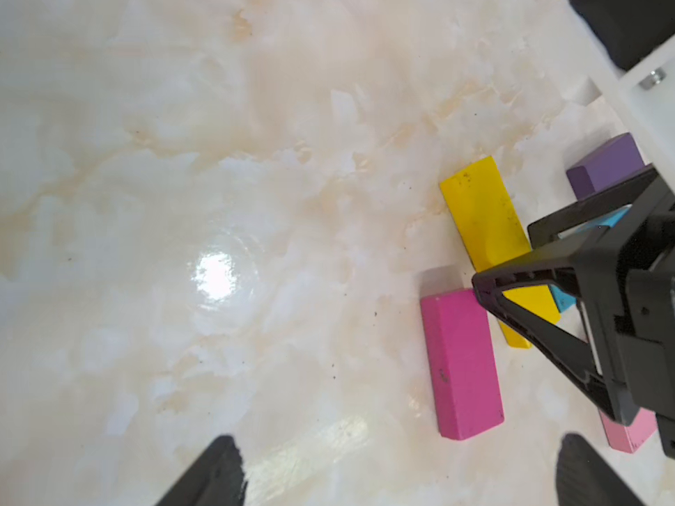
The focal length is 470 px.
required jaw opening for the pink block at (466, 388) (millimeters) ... 31
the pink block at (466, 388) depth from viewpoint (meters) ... 0.214
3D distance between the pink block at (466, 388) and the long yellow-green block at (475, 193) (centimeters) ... 8.7
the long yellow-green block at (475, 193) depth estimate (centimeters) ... 23.7
